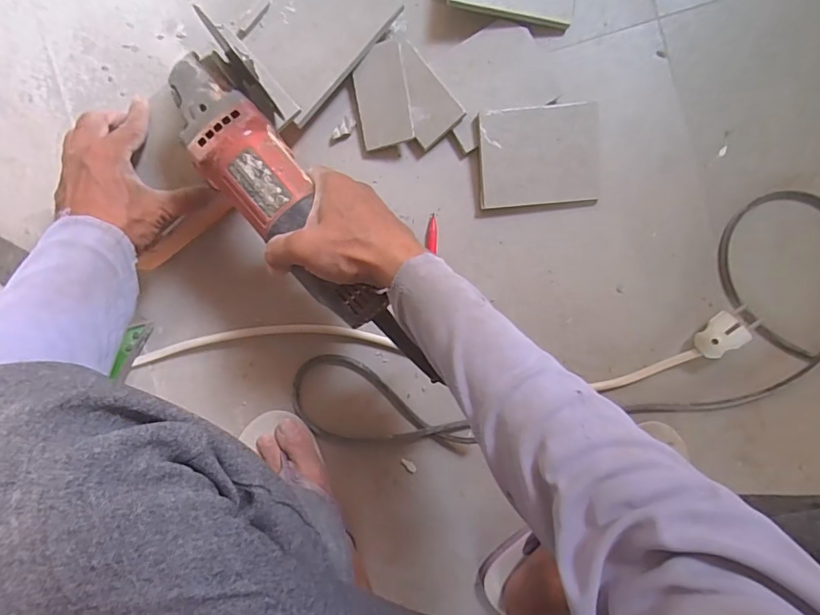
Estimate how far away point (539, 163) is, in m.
0.464
